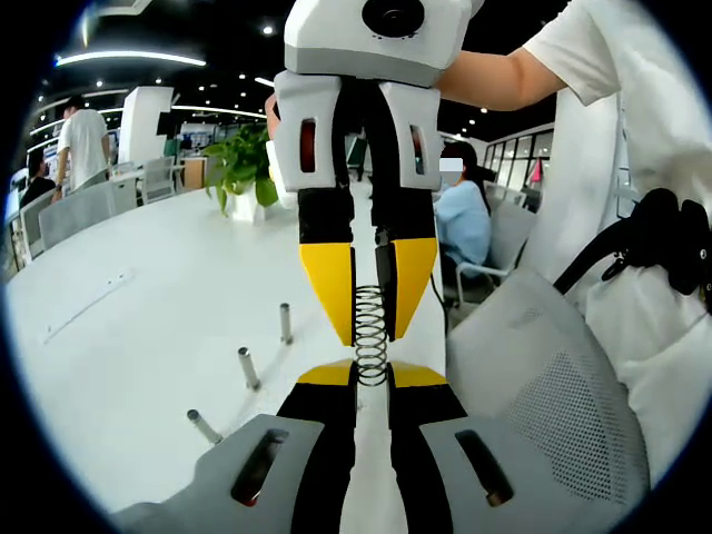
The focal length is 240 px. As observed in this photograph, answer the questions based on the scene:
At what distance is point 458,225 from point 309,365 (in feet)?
3.35

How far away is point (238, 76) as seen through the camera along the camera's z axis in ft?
11.33

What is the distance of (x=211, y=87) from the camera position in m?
3.57

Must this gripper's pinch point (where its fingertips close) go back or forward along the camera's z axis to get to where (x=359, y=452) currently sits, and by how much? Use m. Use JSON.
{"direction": "forward", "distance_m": 0.048}

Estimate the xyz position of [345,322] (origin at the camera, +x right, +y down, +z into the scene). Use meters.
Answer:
(-0.008, 0.025, 0.093)

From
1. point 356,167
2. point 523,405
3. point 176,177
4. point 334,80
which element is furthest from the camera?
point 176,177

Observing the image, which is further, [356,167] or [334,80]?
[356,167]

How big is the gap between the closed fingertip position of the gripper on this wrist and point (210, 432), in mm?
158

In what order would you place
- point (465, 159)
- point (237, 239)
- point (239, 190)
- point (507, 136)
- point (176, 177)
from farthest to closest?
1. point (507, 136)
2. point (176, 177)
3. point (465, 159)
4. point (239, 190)
5. point (237, 239)

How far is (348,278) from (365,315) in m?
0.02

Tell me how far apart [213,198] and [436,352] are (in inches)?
39.72

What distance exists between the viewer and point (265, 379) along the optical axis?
219mm

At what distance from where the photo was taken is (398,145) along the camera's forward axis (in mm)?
93

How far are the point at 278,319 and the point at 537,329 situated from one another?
333 millimetres

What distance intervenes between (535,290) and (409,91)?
10.04 inches

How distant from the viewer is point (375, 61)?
0.235ft

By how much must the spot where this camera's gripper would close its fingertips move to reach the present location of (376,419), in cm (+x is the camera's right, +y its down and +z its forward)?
(0.8, 10.5, 8.4)

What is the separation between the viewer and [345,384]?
0.08 m

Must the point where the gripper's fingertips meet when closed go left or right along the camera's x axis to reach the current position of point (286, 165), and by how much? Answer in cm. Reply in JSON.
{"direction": "left", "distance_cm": 3.5}

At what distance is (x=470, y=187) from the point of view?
1.04 m

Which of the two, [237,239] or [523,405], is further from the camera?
[237,239]

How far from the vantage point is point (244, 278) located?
15.12 inches

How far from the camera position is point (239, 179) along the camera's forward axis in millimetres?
539

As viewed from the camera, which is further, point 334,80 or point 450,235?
point 450,235

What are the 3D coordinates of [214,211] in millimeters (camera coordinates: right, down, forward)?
(-527, -167, 686)

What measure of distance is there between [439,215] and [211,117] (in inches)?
258.63

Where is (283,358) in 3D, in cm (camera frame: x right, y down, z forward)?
(-9.9, 11.9, 25.2)
